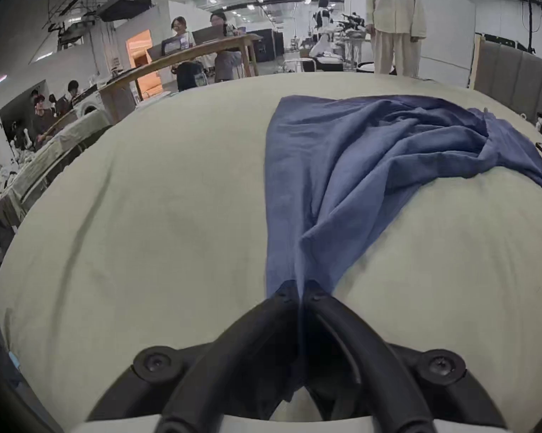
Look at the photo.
Question: Please estimate how far the surface at (243,179) lies from the surface at (295,254).
Answer: about 4.9 in

Question: So how far is the surface at (138,94) from the surface at (435,182)?
Answer: about 118.0 in

Question: Depth to the surface at (284,241), please.
Answer: about 5.8 in

Question: Can you tell how far the surface at (435,182) is from the camera?
Answer: about 6.4 in

Question: Find how much deeper the surface at (379,40) is than the surface at (295,254) in this image.
Answer: about 31.8 in

Question: How far into the scene is the surface at (204,325), counting from the camera?
Answer: about 4.8 in

Question: The surface at (243,179) vs the surface at (138,94): is the first one nearer the camera? Yes or no?
Answer: yes

Question: What's the length of the vector from the surface at (379,40) to the surface at (284,241)?
Answer: about 67.5 in

